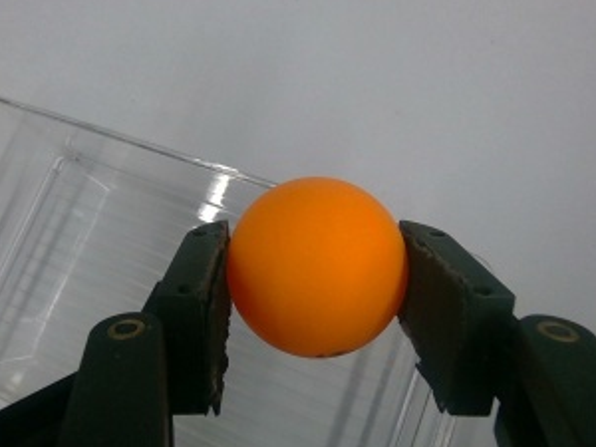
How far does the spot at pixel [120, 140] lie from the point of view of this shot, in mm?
281

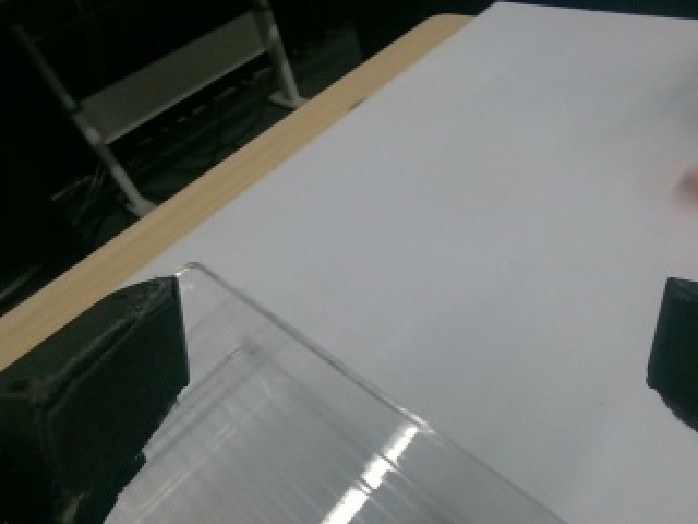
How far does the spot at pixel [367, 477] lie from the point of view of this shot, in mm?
243

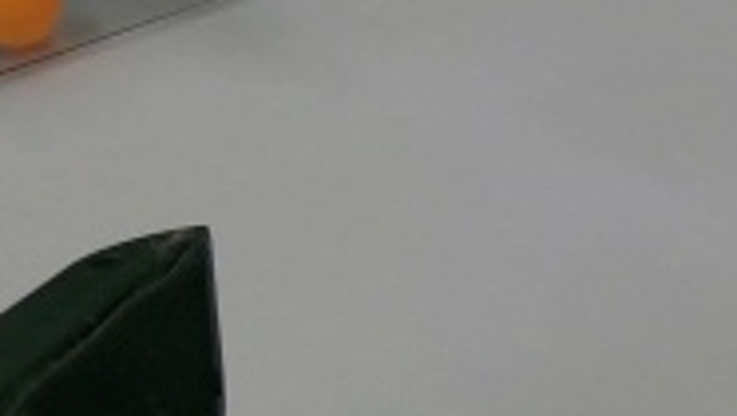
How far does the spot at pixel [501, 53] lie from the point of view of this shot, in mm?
357

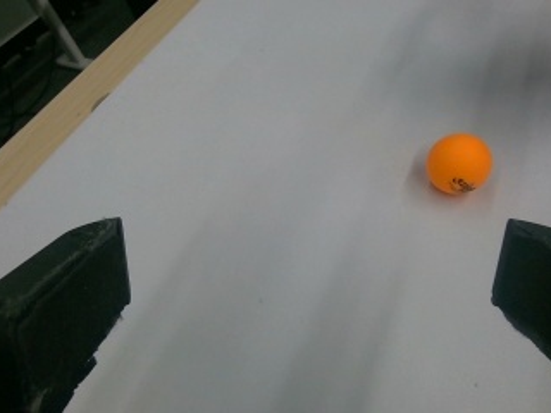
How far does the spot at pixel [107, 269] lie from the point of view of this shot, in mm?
75

